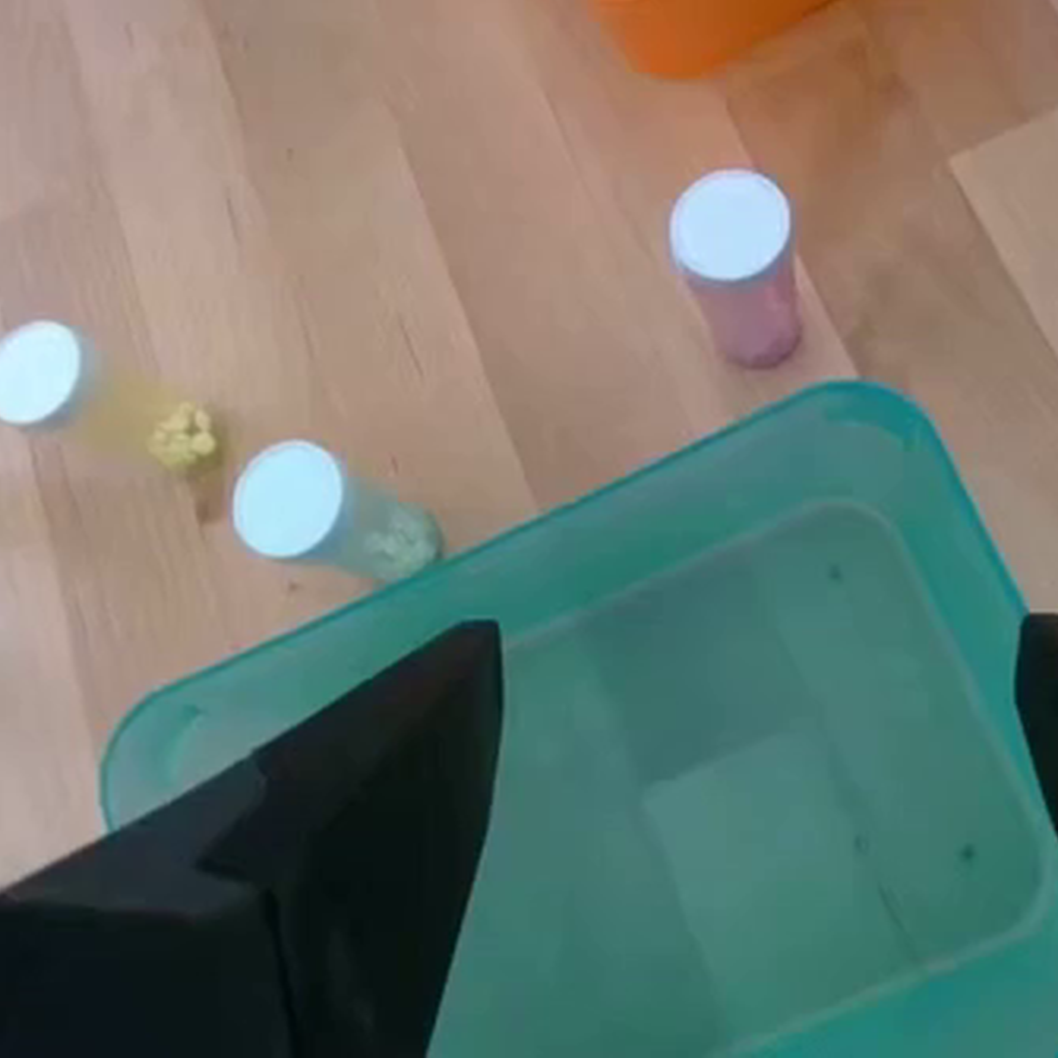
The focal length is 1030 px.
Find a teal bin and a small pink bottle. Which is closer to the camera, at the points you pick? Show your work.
Teal bin: at (778, 885), depth: about 24.6 cm
Small pink bottle: at (727, 222), depth: about 22.2 cm
Compare the depths: 22.2 < 24.6
Closer: small pink bottle
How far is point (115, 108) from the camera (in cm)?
34.0
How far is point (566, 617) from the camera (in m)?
0.27
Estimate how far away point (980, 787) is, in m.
0.24
